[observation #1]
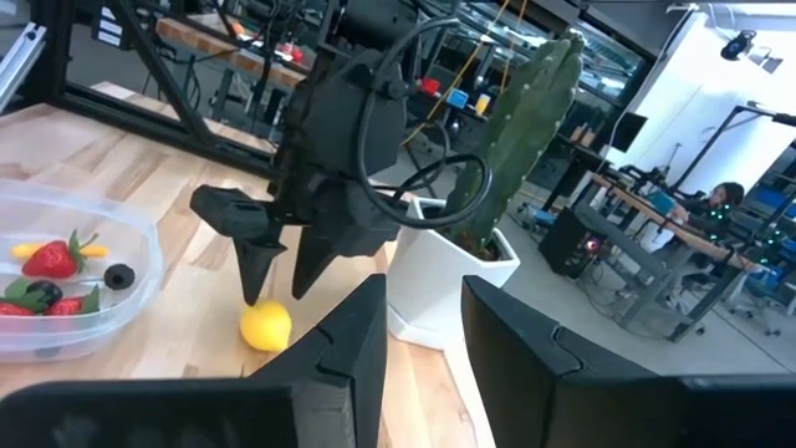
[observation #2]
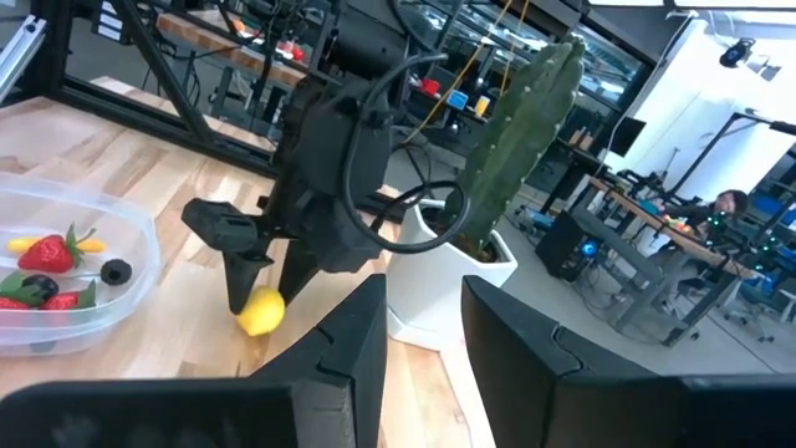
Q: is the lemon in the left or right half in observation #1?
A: left
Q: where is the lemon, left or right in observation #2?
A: left
